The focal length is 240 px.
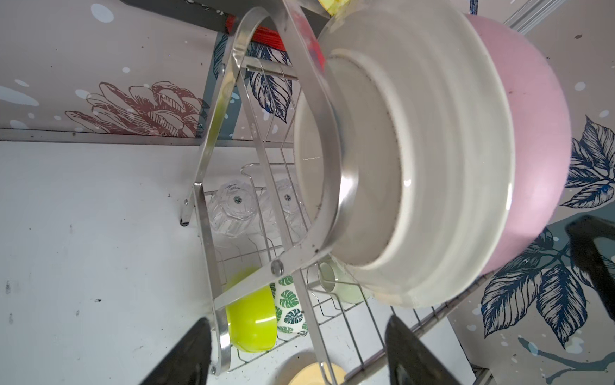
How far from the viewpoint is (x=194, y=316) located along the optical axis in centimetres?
38.5

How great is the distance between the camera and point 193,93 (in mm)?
465

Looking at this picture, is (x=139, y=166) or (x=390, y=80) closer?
(x=390, y=80)

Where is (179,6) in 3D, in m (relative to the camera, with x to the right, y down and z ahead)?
(-0.111, -0.150, 0.199)

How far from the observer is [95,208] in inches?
14.75

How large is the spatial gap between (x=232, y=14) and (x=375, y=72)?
16.3 centimetres

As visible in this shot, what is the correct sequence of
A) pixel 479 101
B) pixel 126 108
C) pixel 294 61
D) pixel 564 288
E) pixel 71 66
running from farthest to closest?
pixel 564 288 → pixel 126 108 → pixel 71 66 → pixel 294 61 → pixel 479 101

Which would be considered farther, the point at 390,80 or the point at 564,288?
the point at 564,288

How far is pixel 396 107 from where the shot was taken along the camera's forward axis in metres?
0.12

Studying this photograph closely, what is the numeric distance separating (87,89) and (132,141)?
109 millimetres

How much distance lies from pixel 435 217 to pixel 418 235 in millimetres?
13

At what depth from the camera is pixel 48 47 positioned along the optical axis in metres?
0.31

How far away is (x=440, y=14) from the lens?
0.11 m

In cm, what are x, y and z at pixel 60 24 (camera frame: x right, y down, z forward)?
(-33.0, -20.9, 30.0)

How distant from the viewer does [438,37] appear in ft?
0.36

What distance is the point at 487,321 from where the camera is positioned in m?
0.71

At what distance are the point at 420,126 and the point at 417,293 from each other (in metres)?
0.09

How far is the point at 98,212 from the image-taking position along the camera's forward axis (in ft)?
1.23

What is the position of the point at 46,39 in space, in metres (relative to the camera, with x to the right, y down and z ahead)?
(-0.357, -0.194, 0.306)

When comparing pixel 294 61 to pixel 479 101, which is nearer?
pixel 479 101

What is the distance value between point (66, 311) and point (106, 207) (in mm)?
149

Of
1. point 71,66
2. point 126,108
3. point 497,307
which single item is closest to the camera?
point 71,66

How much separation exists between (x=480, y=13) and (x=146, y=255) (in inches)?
32.78
